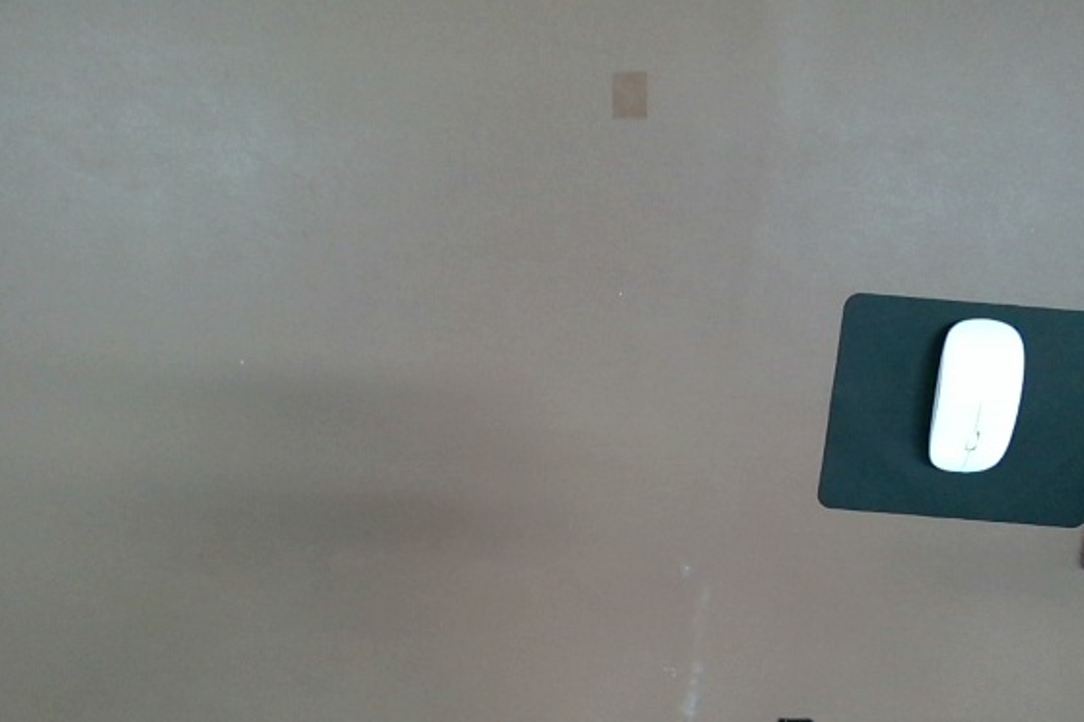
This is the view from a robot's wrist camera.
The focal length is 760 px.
Planning a pinch grasp on the mouse at pixel x=980, y=379: how wide is it in cm? Digits only. Answer: 5.8
how far away is the mouse at pixel x=980, y=379 from the camera in this shot
Report lengths in cm. Digits only. Answer: 53.1
